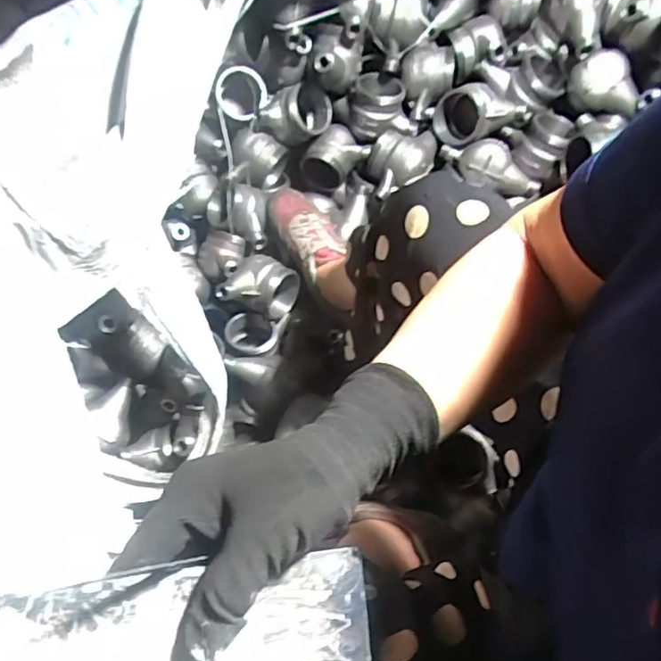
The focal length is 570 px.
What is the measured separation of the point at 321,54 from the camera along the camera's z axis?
940 millimetres

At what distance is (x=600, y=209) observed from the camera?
1.018 ft

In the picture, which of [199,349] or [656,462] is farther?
[199,349]

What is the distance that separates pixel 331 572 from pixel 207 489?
74 mm

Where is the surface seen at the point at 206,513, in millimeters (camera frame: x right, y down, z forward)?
(-58, 85, 250)

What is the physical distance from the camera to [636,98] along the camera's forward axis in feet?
2.998

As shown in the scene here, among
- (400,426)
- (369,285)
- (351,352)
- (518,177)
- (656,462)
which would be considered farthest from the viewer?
(518,177)

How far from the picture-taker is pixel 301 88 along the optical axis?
3.143 feet

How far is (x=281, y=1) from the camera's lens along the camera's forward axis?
88.2cm

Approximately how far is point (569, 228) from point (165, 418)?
67.9 cm

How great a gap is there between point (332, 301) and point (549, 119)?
0.424 meters

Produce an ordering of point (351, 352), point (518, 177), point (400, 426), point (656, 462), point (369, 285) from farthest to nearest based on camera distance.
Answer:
point (518, 177)
point (351, 352)
point (369, 285)
point (400, 426)
point (656, 462)

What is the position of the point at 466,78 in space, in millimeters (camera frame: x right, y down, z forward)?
(211, -394, 998)

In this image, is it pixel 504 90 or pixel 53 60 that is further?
pixel 504 90

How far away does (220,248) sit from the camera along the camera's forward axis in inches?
36.62

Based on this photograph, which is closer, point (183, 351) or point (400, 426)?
point (400, 426)

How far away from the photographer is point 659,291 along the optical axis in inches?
10.01

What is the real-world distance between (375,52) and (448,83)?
0.129m

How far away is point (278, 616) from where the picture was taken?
0.834 feet

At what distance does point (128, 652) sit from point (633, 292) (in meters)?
0.282

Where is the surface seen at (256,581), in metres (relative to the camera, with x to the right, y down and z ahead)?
(-0.033, 0.111, 0.236)

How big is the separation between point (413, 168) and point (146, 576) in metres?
0.845

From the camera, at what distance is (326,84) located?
0.964 metres
